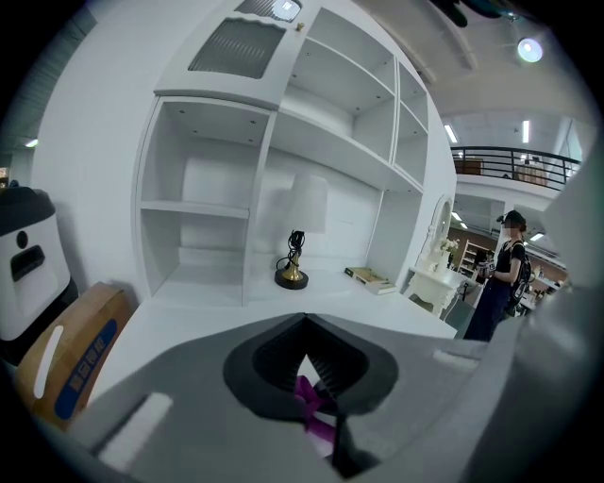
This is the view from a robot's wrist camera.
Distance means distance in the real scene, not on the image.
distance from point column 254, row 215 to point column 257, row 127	9.6 inches
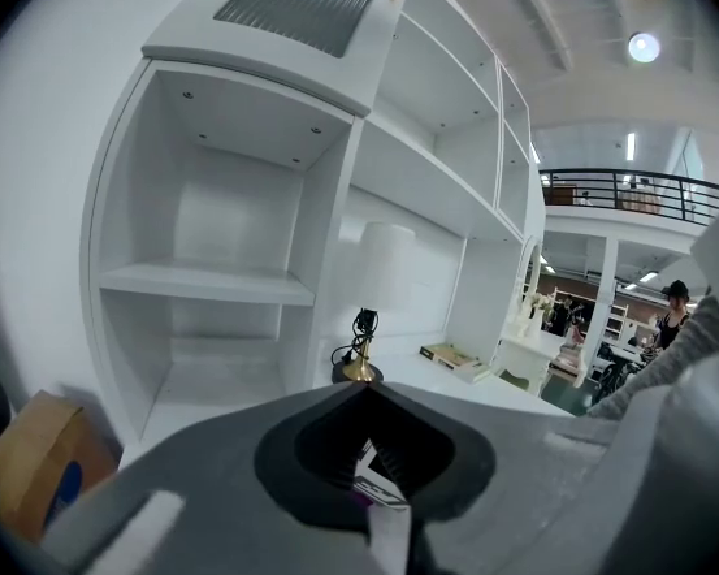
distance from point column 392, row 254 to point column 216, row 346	17.1 inches
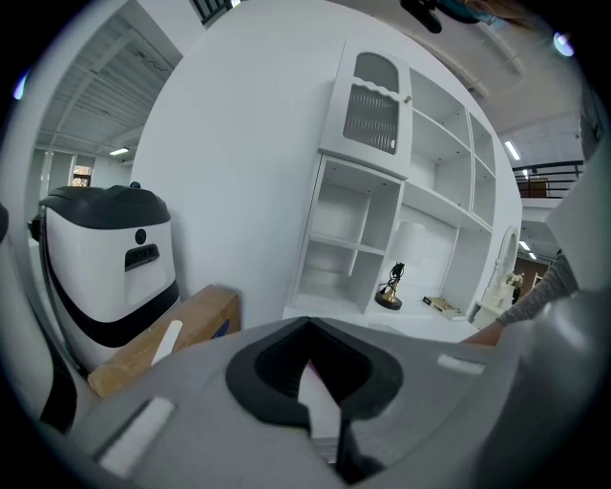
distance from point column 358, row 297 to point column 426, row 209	21.8 inches
